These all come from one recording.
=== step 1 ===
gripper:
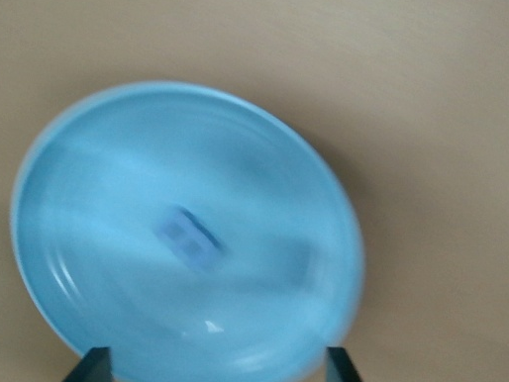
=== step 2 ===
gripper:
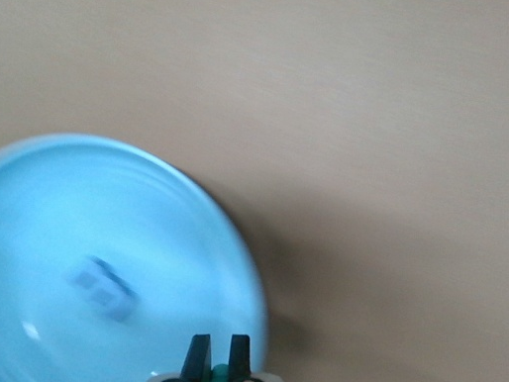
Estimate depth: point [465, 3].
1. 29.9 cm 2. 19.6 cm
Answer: 2
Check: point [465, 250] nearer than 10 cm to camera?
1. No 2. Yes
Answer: 1
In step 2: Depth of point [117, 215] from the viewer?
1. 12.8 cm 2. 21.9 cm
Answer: 2
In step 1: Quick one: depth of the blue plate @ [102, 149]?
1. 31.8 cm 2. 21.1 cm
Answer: 2
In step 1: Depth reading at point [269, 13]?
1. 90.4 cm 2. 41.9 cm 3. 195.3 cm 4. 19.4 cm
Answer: 4
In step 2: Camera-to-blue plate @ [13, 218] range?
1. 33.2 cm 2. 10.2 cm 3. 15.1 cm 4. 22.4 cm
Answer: 4
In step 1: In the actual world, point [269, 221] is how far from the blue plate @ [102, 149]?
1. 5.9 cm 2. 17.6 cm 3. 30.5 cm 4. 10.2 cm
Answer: 4
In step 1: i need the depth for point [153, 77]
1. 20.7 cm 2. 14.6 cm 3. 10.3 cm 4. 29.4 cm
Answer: 1
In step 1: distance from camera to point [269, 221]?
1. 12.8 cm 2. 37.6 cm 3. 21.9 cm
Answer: 3
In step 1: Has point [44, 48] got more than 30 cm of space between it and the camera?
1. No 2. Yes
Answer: 1
